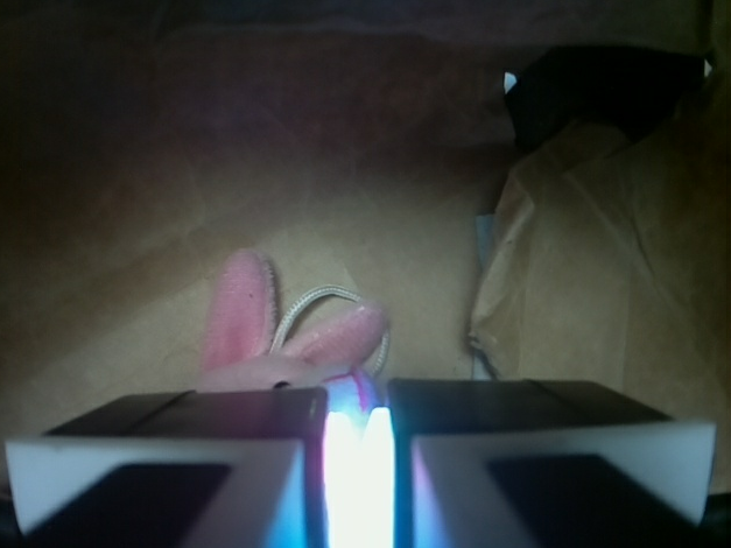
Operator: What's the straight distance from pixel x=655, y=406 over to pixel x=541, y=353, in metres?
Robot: 0.034
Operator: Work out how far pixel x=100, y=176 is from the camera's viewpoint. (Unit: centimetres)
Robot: 7.1
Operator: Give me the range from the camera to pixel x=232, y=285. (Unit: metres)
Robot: 0.087
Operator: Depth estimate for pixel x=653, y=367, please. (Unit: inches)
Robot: 3.9
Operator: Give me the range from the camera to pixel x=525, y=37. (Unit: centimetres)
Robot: 6.3
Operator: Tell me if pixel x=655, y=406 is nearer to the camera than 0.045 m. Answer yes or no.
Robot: No
